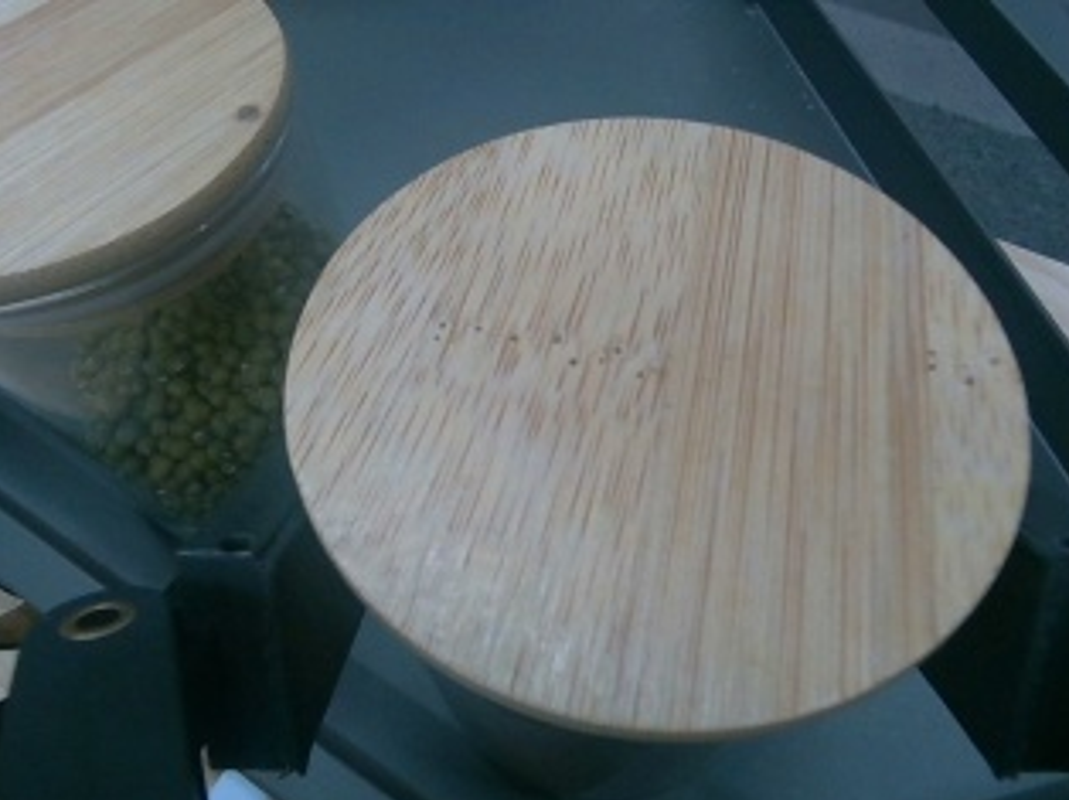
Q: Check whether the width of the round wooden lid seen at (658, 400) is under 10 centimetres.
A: Yes.
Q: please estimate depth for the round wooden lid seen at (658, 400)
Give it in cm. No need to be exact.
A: ~6 centimetres.
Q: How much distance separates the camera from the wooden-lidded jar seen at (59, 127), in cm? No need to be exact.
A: ~9 centimetres.
